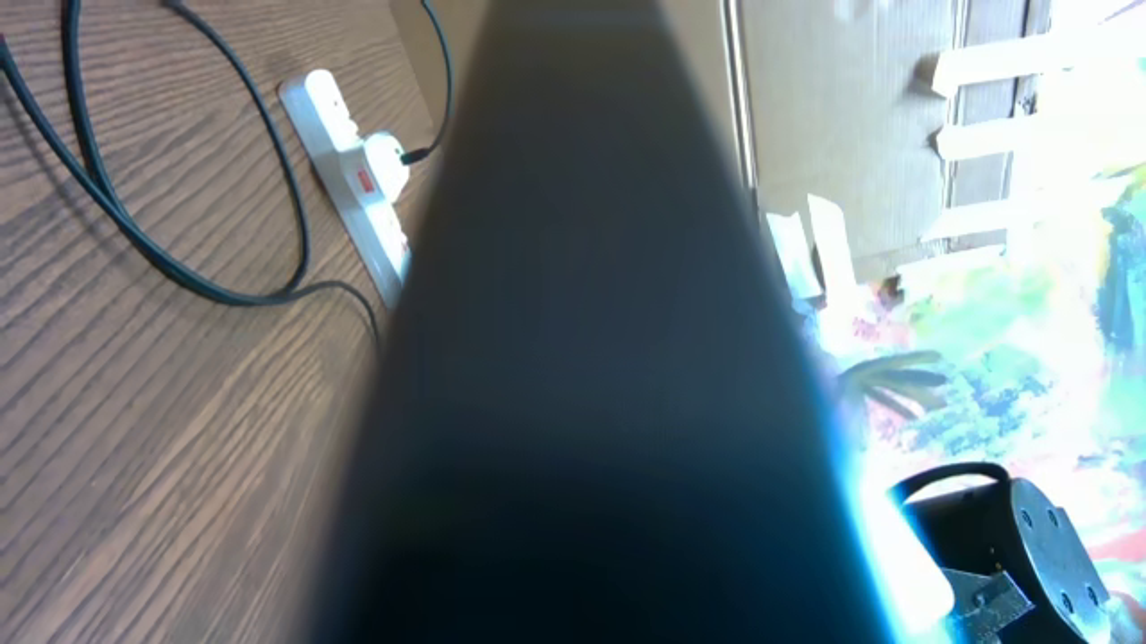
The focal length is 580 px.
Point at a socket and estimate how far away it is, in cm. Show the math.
Pixel: (350, 163)
Endpoints: (330, 198), (401, 163)
Size in pixels = √((401 − 330)² + (198 − 163)²) = 79 px
Real size ≈ 6.3 cm
Distance from the camera = focal length × real size ÷ size in pixels = 580 × 6.3 ÷ 79 = 46.3 cm
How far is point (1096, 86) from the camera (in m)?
0.86
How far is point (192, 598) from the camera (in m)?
0.26
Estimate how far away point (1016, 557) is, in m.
0.20
